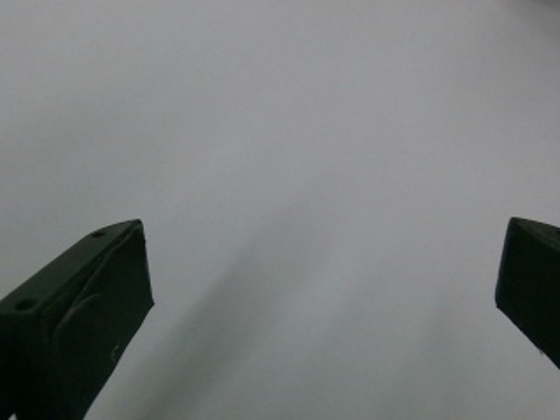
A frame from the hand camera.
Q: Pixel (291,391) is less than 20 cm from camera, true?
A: yes
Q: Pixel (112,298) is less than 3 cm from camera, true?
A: no
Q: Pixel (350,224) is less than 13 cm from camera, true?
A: no
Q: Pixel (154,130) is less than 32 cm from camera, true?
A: yes
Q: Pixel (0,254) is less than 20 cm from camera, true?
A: yes
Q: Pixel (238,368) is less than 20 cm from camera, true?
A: yes
